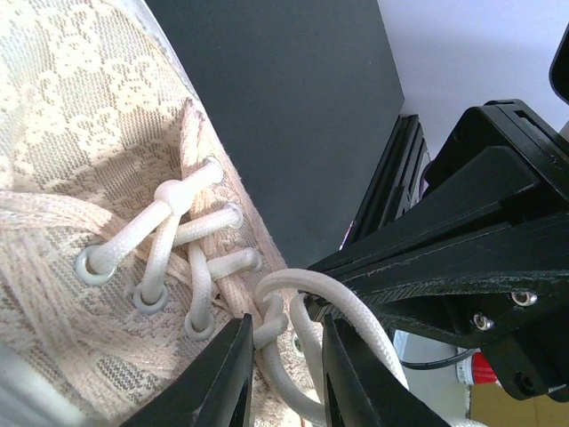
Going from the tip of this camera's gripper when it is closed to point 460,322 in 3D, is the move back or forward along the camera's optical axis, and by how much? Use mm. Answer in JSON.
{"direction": "forward", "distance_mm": 32}

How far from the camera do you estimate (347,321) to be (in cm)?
8.6

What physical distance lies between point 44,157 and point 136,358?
54mm

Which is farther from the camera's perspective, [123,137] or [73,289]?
[123,137]

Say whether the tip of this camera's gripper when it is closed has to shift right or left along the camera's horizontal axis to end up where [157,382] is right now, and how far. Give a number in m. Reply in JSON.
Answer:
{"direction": "left", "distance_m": 0.032}

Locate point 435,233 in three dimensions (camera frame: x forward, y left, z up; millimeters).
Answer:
(103, -44, -5)

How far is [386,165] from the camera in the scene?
43.0cm

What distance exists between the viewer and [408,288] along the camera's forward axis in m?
0.097

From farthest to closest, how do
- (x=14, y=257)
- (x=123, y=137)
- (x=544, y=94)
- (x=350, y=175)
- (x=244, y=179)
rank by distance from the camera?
1. (x=544, y=94)
2. (x=350, y=175)
3. (x=244, y=179)
4. (x=123, y=137)
5. (x=14, y=257)

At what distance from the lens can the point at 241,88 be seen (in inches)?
8.15

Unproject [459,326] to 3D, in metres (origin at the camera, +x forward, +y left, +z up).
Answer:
(0.127, -0.064, -0.040)

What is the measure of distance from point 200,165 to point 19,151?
0.044 m

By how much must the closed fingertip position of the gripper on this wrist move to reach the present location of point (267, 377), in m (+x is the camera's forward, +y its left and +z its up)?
(0.004, 0.006, -0.013)

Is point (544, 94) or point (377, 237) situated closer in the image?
point (377, 237)

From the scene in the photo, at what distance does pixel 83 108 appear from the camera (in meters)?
0.092

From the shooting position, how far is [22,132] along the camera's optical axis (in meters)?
0.077

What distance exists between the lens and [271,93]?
0.233 meters

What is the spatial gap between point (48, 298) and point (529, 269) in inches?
4.53

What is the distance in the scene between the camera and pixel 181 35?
17.2 cm

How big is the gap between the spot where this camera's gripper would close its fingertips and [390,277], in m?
0.033

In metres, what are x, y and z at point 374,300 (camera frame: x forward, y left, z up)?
(0.101, -0.026, -0.024)

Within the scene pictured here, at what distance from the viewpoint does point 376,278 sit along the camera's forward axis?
0.100 m

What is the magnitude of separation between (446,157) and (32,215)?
14.1 cm

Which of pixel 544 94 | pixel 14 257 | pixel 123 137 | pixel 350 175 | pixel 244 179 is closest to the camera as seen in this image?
pixel 14 257

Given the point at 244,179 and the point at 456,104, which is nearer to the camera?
the point at 244,179

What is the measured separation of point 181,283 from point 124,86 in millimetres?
57
